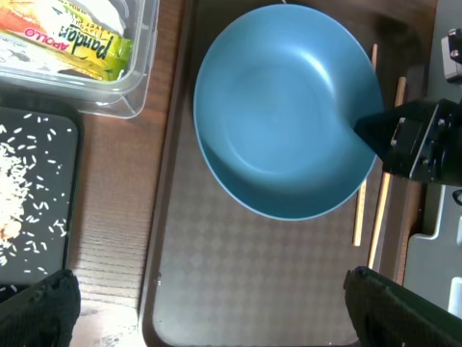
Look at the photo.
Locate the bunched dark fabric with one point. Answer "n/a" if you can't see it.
n/a
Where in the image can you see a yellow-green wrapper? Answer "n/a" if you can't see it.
(83, 39)
